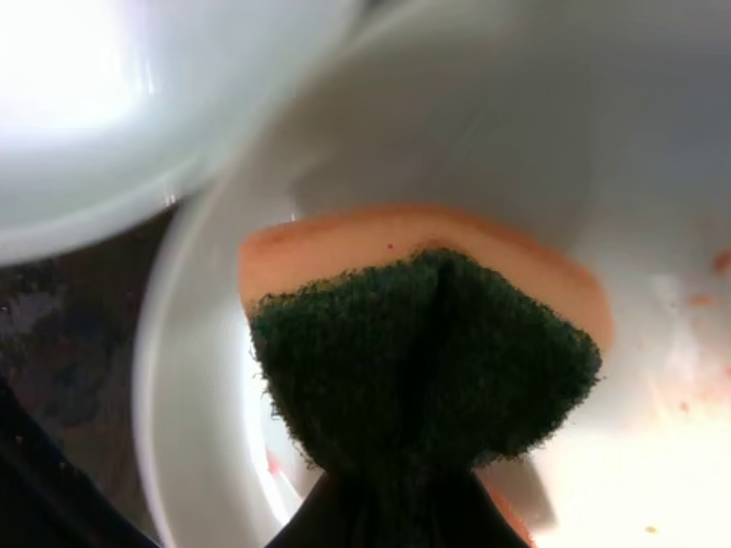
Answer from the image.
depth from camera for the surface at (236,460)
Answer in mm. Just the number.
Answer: 113
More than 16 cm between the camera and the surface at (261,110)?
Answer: no
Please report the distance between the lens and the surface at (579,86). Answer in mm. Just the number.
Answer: 84
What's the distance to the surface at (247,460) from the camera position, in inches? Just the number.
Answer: 4.5
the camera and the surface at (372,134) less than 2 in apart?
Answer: no
